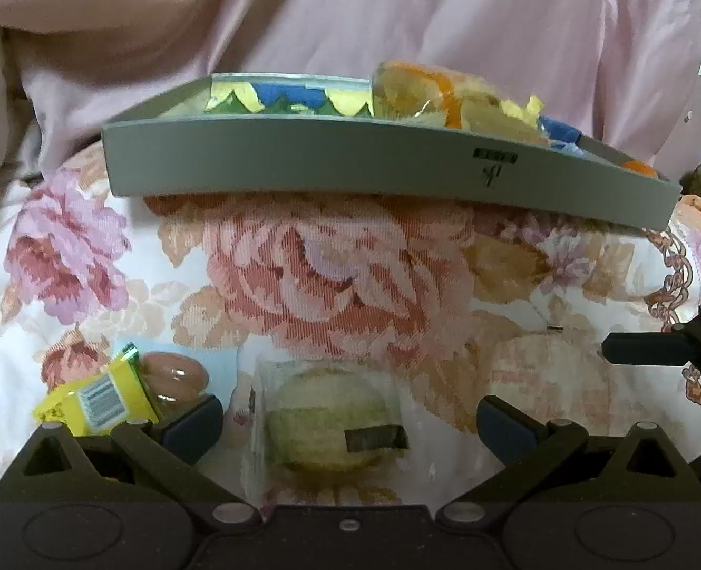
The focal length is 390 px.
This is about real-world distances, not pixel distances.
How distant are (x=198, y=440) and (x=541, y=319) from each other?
0.660 ft

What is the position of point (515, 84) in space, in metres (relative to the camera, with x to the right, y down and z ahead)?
(0.235, -0.290, 0.476)

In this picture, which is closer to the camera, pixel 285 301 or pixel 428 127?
pixel 428 127

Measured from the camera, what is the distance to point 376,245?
0.207m

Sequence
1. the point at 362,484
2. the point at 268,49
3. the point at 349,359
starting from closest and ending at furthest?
the point at 362,484, the point at 349,359, the point at 268,49

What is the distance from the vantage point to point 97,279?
7.53 inches

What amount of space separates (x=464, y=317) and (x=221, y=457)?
0.146 meters

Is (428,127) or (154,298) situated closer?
(428,127)

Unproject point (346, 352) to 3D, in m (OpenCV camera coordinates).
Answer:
(-0.002, 0.033, 0.191)

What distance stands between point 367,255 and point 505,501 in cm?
15.9

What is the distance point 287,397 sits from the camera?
146 millimetres

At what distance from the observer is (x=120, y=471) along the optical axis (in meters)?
0.076

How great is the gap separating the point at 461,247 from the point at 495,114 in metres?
0.076

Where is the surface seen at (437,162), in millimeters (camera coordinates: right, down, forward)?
(39, -56, 170)

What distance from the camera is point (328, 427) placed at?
0.137 metres

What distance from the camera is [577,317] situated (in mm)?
225

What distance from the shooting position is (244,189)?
170 mm

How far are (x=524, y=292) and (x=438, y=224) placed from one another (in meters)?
0.074

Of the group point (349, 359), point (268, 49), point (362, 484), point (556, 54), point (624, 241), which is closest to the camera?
point (362, 484)

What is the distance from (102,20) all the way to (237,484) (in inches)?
13.49

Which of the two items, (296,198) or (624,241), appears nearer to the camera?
(296,198)

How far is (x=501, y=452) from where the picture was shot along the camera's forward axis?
10.9 centimetres

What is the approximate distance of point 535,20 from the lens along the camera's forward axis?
0.404 meters
